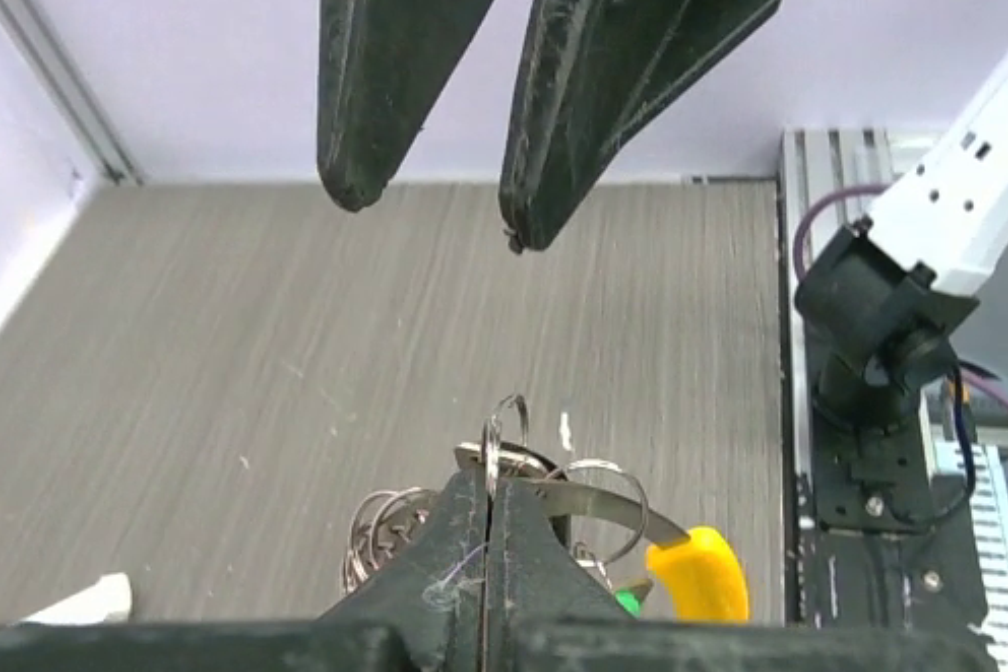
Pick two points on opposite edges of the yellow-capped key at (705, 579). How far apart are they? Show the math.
Real size: about 1.5 cm
Edge pixels: (672, 593), (740, 566)
Apparent size = sqrt((740 - 672)^2 + (593 - 566)^2) = 73 px
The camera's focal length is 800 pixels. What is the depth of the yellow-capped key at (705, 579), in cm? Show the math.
Depth = focal length * real size / apparent size = 800 * 1.5 / 73 = 16.4 cm
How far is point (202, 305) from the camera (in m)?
0.723
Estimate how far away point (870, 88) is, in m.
0.684
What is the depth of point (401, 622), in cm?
8.0
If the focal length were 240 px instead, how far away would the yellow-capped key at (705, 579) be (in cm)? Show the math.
Depth = focal length * real size / apparent size = 240 * 1.5 / 73 = 4.9 cm
